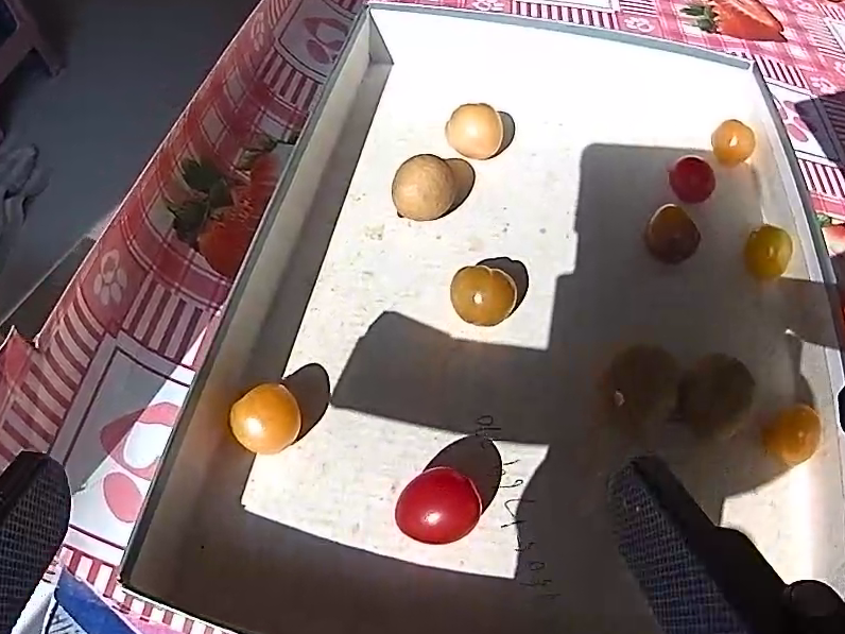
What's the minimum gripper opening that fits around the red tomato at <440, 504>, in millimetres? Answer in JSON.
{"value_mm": 23}
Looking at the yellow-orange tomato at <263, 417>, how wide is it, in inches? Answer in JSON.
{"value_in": 0.8}
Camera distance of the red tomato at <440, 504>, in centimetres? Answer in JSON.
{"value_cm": 16.6}
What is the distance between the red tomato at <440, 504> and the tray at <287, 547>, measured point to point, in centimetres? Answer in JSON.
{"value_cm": 4.8}
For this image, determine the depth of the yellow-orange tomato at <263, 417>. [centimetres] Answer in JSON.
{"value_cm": 18.9}
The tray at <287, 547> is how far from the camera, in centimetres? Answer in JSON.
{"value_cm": 18.0}
